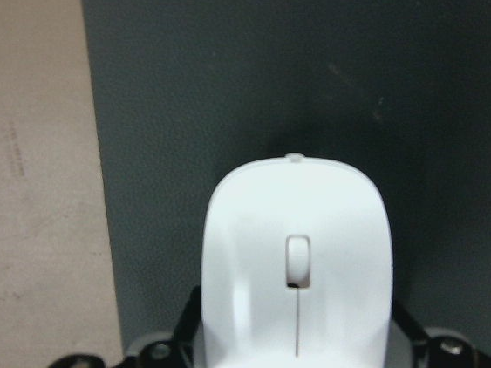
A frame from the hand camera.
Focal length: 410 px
the mouse depth value = 122 millimeters.
tool-frame up/down offset to the mouse = 23 millimeters up.
